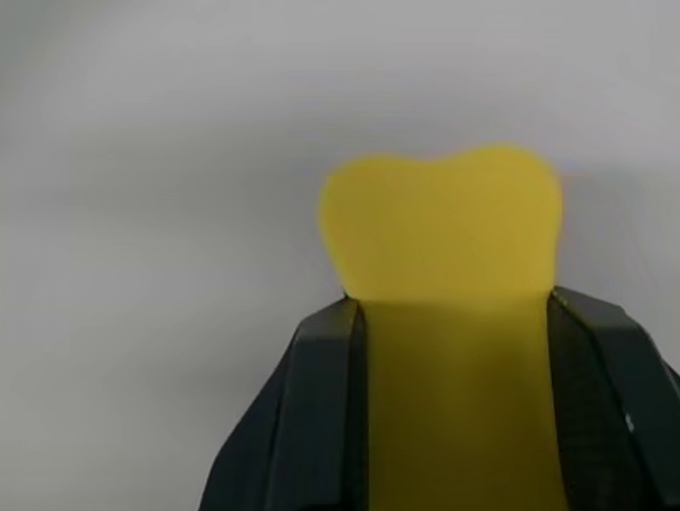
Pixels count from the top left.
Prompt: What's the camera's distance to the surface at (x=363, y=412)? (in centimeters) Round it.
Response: 8 centimeters from the camera.

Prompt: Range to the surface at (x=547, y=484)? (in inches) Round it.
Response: About 3 inches from the camera.

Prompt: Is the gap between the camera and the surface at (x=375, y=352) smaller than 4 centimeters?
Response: no

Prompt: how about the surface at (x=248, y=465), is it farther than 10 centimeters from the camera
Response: no

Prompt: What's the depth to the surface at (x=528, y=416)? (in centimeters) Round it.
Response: Roughly 9 centimeters.

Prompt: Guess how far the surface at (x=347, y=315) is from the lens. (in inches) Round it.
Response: Roughly 3 inches from the viewpoint.

